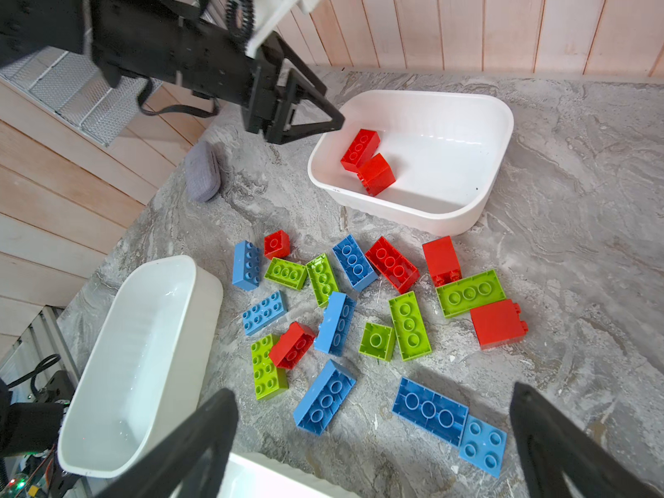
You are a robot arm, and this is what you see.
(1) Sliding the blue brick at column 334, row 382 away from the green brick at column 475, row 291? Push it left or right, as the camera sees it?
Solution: Left.
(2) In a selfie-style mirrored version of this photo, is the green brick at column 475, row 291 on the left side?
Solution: Yes.
